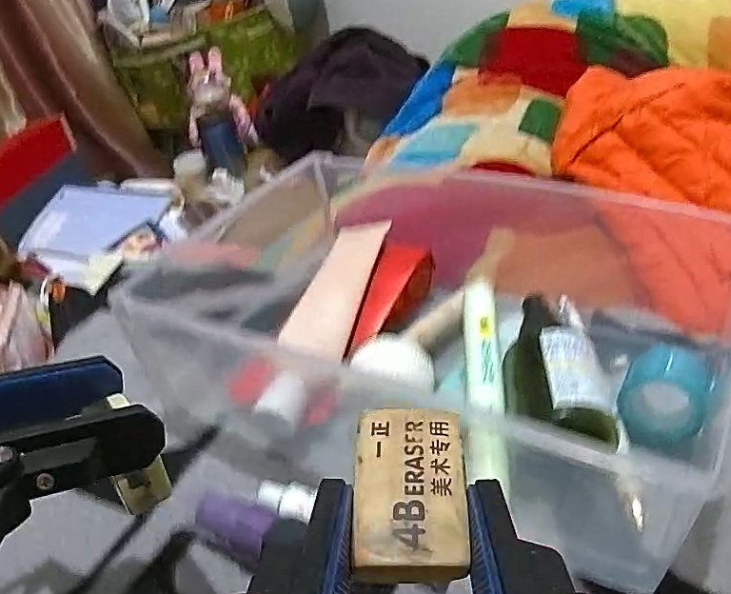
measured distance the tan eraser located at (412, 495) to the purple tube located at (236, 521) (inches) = 4.6
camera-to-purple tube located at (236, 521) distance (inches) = 8.2
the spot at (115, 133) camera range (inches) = 71.7
